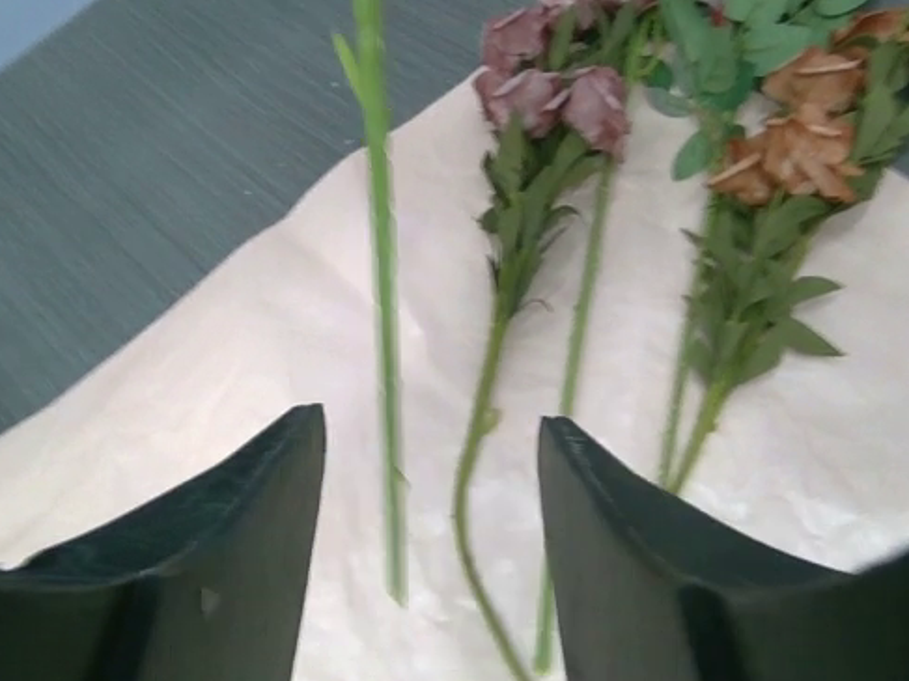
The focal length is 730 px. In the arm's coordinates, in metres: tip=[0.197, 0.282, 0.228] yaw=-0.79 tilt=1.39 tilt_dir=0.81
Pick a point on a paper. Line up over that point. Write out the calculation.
Paper: pixel (880, 448)
Where the gripper would land: (520, 611)
Offset right in the picture ≈ 0.169 m
Offset up in the picture ≈ 0.067 m
Picture right, in the arm's axes = (cos(yaw), sin(yaw)) = (cos(-0.79), sin(-0.79)) = (0.704, -0.710)
Picture up, in the arm's axes = (-sin(yaw), cos(yaw)) = (0.710, 0.704)
Move = offset right * picture right + offset up * picture up = 0.169 * (0.704, -0.710) + 0.067 * (0.710, 0.704) = (0.167, -0.073) m
New position = tip + move = (0.197, 0.282) + (0.167, -0.073) = (0.364, 0.209) m
Length of the move = sqrt(0.167^2 + (-0.073)^2) = 0.182 m
Lined up already (within 0.02 m)? 0.182 >= 0.02, so no
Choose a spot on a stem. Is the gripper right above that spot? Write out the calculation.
Stem: pixel (482, 407)
Where the gripper would land: (520, 611)
Offset right in the picture ≈ -0.014 m
Offset up in the picture ≈ 0.098 m
Picture right, in the arm's axes = (cos(yaw), sin(yaw)) = (cos(-0.79), sin(-0.79)) = (0.704, -0.710)
Picture up, in the arm's axes = (-sin(yaw), cos(yaw)) = (0.710, 0.704)
Move = offset right * picture right + offset up * picture up = -0.014 * (0.704, -0.710) + 0.098 * (0.710, 0.704) = (0.060, 0.079) m
New position = tip + move = (0.197, 0.282) + (0.060, 0.079) = (0.257, 0.361) m
Length of the move = sqrt(0.060^2 + 0.079^2) = 0.099 m
Lined up (within 0.02 m)? 0.099 >= 0.02, so no
